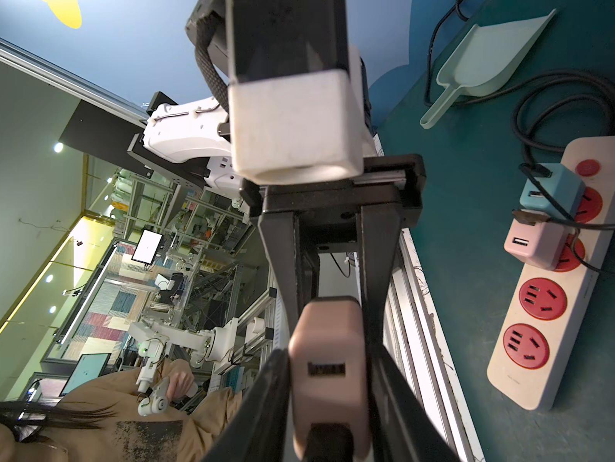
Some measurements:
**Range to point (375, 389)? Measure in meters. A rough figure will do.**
0.08 m

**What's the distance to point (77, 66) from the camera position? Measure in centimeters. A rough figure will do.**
65 cm

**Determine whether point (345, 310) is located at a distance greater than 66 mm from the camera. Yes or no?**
yes

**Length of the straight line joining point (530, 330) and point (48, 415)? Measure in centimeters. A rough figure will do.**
106 cm

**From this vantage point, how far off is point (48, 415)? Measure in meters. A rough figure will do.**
0.73 m

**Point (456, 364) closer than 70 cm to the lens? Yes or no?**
yes

